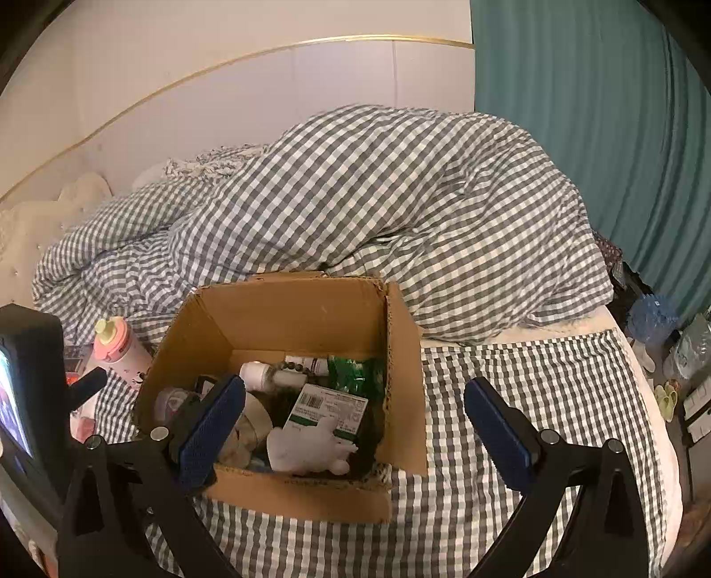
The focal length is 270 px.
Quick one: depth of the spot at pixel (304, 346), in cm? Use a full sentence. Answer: Looking through the camera, the spot at pixel (304, 346) is about 40.1 centimetres away.
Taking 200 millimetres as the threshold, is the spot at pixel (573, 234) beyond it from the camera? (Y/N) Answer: Y.
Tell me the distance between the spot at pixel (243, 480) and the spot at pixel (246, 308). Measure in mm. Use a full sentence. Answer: The spot at pixel (243, 480) and the spot at pixel (246, 308) sit about 234 millimetres from each other.
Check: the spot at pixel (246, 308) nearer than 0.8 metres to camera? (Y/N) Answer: Y.
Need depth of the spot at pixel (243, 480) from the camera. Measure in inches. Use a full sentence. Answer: From the viewpoint of this photo, the spot at pixel (243, 480) is 6.8 inches away.
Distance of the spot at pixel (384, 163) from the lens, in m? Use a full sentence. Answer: The spot at pixel (384, 163) is at a depth of 0.299 metres.
